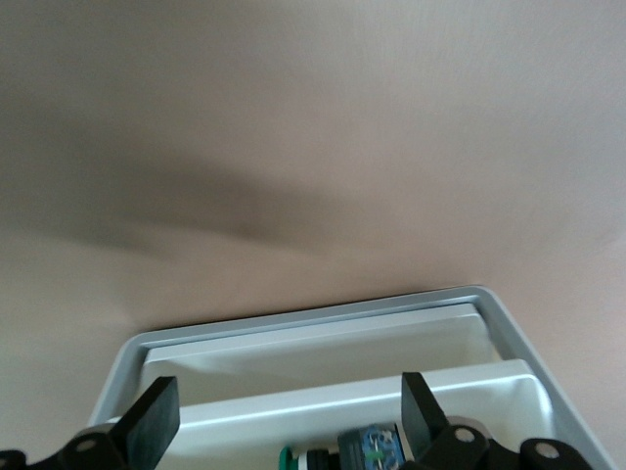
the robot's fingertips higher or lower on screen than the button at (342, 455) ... Higher
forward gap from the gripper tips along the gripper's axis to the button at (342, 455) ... 5 cm
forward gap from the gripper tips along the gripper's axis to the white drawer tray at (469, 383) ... 4 cm
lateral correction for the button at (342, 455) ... Right by 3 cm
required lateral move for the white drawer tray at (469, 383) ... Right
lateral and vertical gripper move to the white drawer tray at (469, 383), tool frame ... Right by 10 cm, then down by 2 cm
